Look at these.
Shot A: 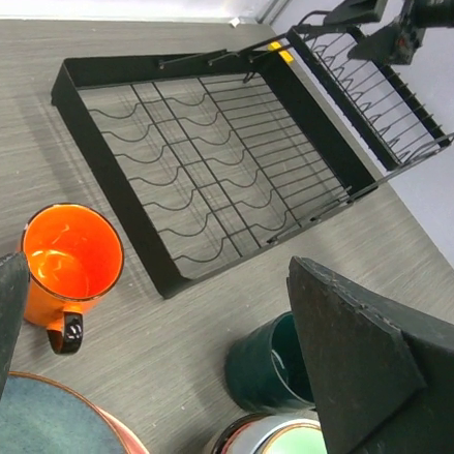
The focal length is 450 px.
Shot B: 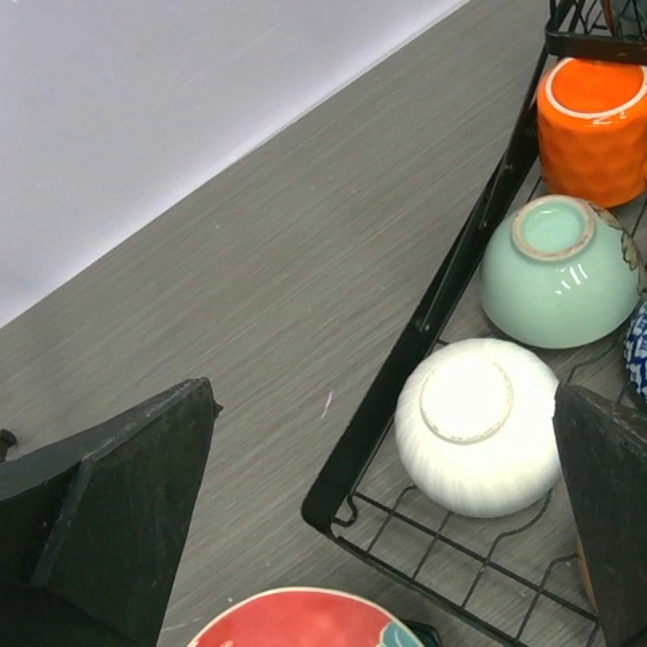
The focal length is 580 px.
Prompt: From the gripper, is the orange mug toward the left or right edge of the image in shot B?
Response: right

